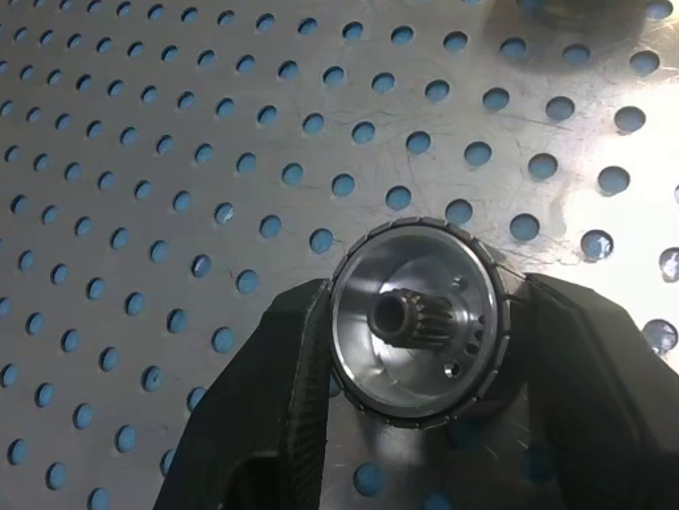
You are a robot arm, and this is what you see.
- Which one is more in the foreground, point x=543, y=132 or the point at pixel x=412, y=321? Tell me briefly.
- Should be the point at pixel x=412, y=321.
- Checking: how far is point x=513, y=227 from the point at pixel x=412, y=321? Use millimeters. Tell me briefly.
- Around 39 mm, point to point.
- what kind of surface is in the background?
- perforated, shiny metal sheet
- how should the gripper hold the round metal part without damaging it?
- Grip it by the outer rim with even, moderate pressure and keep the fingers off the splined piece in the middle.
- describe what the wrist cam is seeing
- Two black gripper fingers are on either side of a round, cup-shaped metal part with a toothed outer edge and a splined hollow piece in its center. Behind it is a shiny metal sheet full of round holes, with blue showing through many of them. There's a bright glare on the right side.
